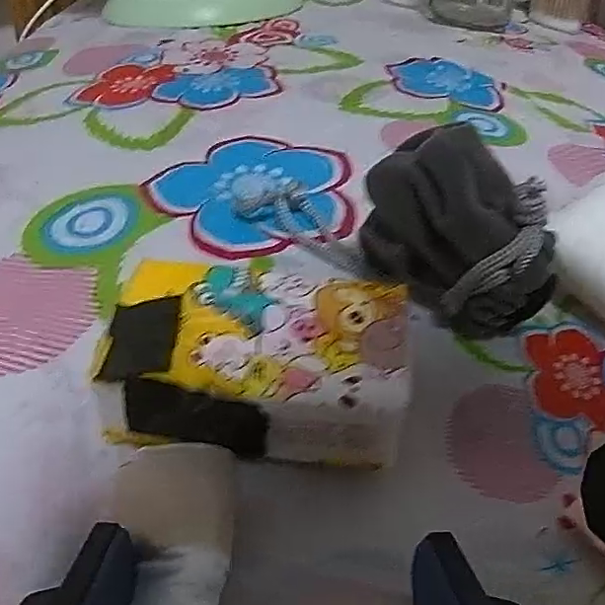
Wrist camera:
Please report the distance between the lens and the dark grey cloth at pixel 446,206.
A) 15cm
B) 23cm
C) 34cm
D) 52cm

A) 15cm

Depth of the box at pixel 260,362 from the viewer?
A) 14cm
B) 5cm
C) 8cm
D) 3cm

A) 14cm

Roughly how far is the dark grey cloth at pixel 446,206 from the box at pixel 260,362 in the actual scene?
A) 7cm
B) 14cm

A) 7cm

